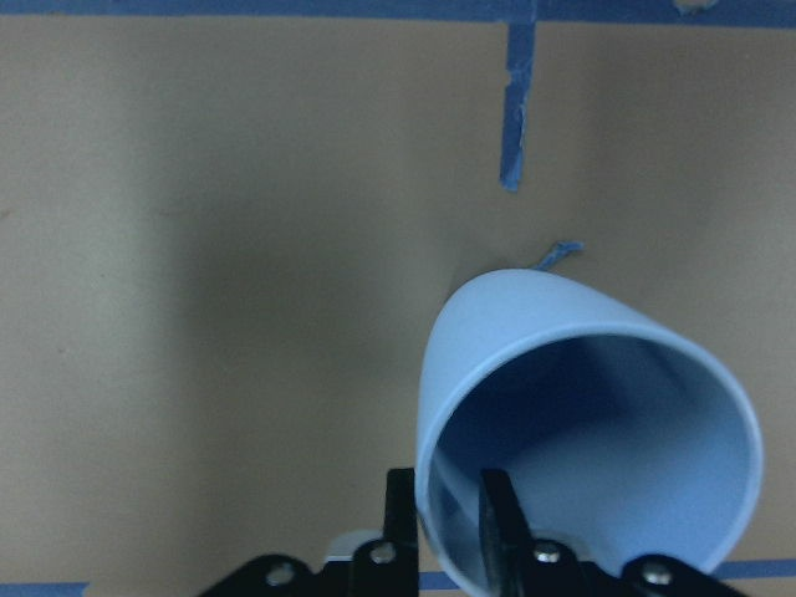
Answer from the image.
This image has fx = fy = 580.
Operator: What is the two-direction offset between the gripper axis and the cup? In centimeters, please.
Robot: right by 5.8 centimeters, up by 1.2 centimeters
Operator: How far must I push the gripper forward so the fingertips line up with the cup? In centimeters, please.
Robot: 2.6 centimeters
